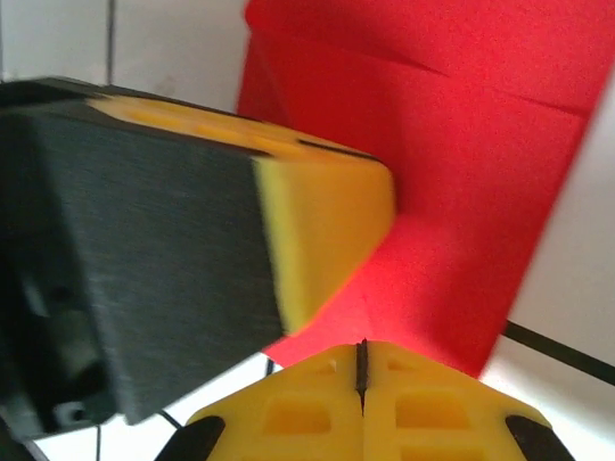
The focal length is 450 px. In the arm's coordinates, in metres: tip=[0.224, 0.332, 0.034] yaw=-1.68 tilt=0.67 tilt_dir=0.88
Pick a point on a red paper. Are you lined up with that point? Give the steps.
Red paper: pixel (450, 50)
Spot straight below the gripper: (414, 330)
Offset right in the picture ~ 0.010 m
Offset up in the picture ~ 0.066 m
Picture right, in the arm's axes = (cos(yaw), sin(yaw)) = (cos(-1.68), sin(-1.68)) = (-0.109, -0.994)
Picture up, in the arm's axes = (-sin(yaw), cos(yaw)) = (0.994, -0.109)
Move = offset right * picture right + offset up * picture up = 0.010 * (-0.109, -0.994) + 0.066 * (0.994, -0.109) = (0.065, -0.017) m
Goal = tip + move = (0.224, 0.332) + (0.065, -0.017) = (0.289, 0.315) m
Distance to move = sqrt(0.065**2 + (-0.017)**2) = 0.067 m
Lined up (within 0.02 m)? 0.067 >= 0.02, so no
